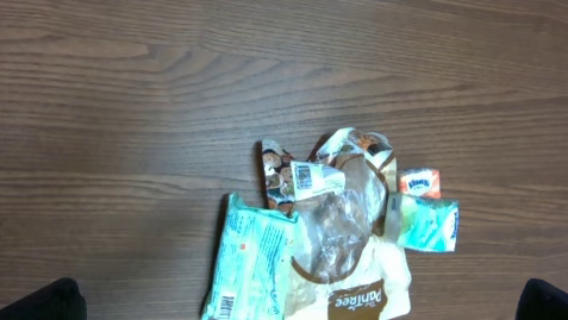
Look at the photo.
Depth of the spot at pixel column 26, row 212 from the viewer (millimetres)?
331 millimetres
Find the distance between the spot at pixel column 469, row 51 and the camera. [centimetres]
46.8 centimetres
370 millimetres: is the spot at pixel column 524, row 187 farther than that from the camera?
Yes
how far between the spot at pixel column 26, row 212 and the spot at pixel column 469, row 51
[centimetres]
50.0 centimetres
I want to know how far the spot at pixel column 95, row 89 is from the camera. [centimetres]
34.9 centimetres
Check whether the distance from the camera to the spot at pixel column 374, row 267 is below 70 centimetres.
Yes
